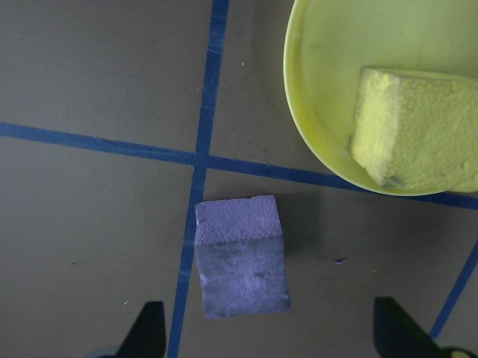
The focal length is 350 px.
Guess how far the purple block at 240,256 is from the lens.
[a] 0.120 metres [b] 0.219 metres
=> b
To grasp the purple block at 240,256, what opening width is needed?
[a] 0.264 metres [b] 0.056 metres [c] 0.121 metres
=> b
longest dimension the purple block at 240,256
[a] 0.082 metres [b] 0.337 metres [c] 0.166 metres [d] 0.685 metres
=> a
